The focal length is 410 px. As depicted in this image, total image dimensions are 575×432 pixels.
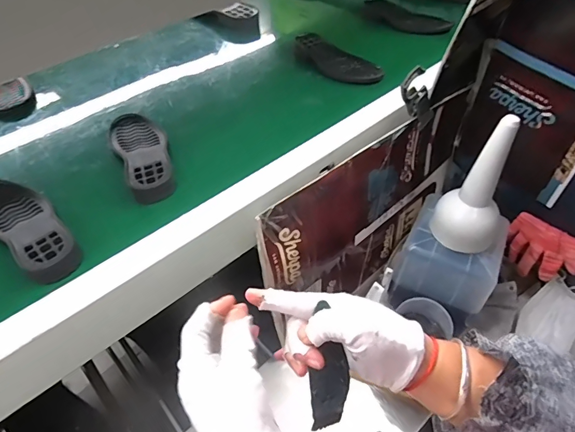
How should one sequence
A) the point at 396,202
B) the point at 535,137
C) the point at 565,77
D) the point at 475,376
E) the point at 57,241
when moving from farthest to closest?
the point at 396,202 > the point at 535,137 > the point at 565,77 > the point at 57,241 > the point at 475,376

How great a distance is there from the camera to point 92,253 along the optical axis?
0.491 m

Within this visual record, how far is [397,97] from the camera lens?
22.63 inches

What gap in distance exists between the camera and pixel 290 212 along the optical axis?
1.751 feet

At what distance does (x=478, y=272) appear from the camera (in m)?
0.578

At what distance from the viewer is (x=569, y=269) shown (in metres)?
0.673

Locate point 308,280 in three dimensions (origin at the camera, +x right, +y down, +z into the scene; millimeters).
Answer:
(33, 101, 646)

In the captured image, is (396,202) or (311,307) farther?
(396,202)

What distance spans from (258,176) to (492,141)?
0.975 feet

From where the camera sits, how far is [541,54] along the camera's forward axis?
56.0cm

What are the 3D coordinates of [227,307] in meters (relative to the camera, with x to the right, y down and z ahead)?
(-0.050, 0.075, 0.339)

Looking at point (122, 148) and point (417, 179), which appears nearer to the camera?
point (122, 148)

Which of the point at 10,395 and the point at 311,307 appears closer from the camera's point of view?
the point at 311,307

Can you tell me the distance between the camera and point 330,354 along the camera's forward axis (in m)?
0.366

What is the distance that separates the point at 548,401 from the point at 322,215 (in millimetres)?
347

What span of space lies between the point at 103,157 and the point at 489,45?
23.12 inches

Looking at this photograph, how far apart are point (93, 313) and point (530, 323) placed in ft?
2.216

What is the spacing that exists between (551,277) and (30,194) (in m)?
0.790

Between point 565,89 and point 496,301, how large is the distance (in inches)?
13.86

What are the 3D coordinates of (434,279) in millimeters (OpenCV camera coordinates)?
(218, 93, 614)

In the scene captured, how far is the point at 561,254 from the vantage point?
67.0cm

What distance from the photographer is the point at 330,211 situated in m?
0.604

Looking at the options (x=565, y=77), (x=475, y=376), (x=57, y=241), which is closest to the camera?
(x=475, y=376)
